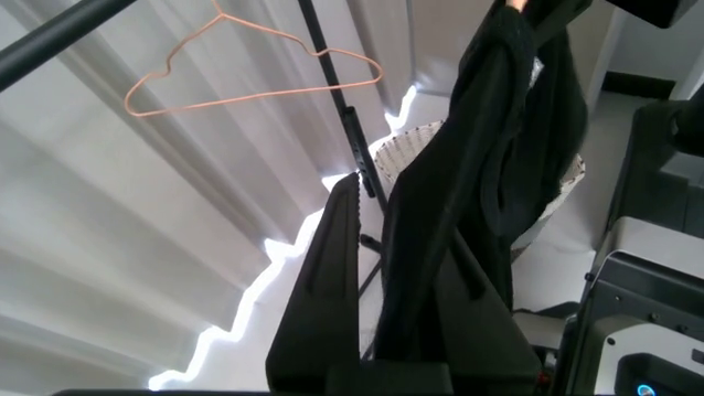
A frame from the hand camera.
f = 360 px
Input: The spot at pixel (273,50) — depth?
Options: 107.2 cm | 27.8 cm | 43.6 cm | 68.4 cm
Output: 107.2 cm
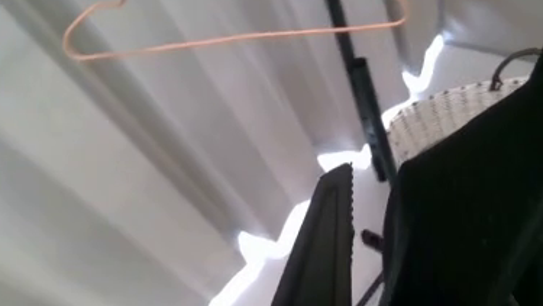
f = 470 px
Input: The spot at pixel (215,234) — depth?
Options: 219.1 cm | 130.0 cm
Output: 130.0 cm
